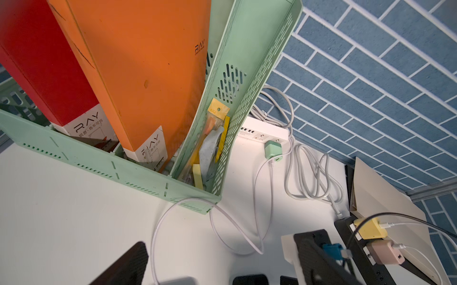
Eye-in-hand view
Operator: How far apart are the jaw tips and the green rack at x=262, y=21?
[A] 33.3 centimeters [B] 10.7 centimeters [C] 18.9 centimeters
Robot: A
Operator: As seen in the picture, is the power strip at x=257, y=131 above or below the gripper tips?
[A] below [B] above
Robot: B
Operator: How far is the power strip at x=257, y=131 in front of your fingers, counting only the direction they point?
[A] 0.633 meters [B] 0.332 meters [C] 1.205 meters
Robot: B
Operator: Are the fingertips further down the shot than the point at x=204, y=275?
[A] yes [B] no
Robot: B
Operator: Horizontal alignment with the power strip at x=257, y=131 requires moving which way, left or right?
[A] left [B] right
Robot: B
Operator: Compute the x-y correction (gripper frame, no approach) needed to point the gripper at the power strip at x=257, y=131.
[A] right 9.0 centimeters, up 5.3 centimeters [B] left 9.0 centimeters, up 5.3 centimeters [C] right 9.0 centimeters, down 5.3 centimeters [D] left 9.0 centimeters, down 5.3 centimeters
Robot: C
